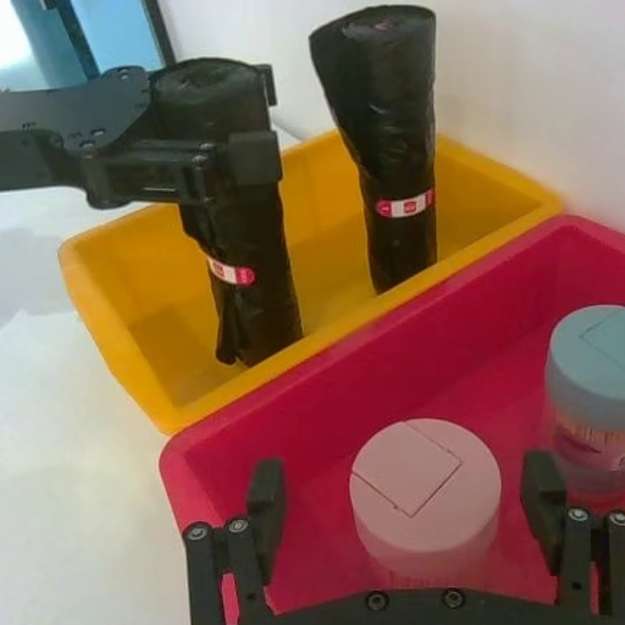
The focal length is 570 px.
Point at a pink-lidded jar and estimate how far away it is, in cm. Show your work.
Pixel: (425, 483)
Edges: (424, 419), (424, 575)
Apparent span = 575 - 419 = 156 px
Actual span ≈ 5.2 cm
Depth = focal length * actual span / apparent span = 570 * 5.2 / 156 = 19.0 cm
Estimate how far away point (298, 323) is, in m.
0.327
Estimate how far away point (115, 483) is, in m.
0.295
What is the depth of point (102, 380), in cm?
34.9
